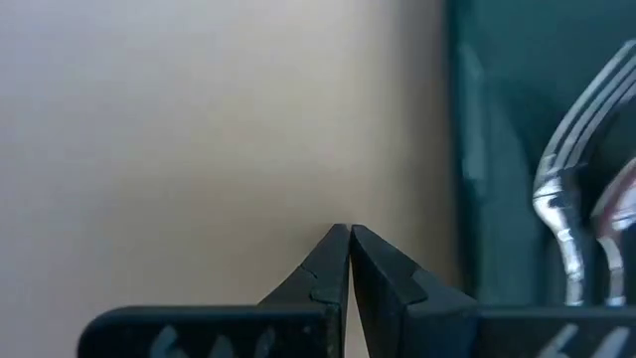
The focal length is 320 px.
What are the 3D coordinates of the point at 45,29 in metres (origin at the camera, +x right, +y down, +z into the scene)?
(-0.081, -0.045, 0.094)

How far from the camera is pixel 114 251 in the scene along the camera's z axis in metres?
0.108

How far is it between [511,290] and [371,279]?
0.317ft

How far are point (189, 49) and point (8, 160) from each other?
6.5 cm

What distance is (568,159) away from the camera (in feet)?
0.452

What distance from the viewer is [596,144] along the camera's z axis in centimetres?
13.7

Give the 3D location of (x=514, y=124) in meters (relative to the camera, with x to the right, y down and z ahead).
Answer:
(0.081, -0.024, 0.134)

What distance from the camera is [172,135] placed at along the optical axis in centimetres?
10.5

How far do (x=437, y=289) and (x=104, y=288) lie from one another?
109 millimetres

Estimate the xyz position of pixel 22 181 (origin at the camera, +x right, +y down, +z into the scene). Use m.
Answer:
(-0.093, 0.000, 0.099)

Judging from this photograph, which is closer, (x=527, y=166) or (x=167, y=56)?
(x=167, y=56)

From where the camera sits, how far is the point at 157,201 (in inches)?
4.25

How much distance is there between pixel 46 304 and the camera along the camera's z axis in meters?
0.107

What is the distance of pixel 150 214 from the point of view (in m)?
0.108

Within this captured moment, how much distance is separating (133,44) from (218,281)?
0.274ft

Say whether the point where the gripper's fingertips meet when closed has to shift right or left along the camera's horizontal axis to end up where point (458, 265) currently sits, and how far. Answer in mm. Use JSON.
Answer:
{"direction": "right", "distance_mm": 50}

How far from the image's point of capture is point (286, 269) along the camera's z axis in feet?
0.395

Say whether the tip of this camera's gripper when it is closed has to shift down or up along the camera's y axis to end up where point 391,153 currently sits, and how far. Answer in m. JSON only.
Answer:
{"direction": "up", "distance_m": 0.029}

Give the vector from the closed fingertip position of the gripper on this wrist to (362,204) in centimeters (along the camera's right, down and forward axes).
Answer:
(0.5, -1.0, 1.2)

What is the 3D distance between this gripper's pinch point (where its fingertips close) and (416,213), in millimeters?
34

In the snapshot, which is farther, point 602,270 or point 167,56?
point 602,270

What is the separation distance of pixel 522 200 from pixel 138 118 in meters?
0.152

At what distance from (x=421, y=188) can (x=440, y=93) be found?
0.036 metres

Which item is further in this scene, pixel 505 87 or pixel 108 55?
pixel 505 87

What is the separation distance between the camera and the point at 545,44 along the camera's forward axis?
130mm
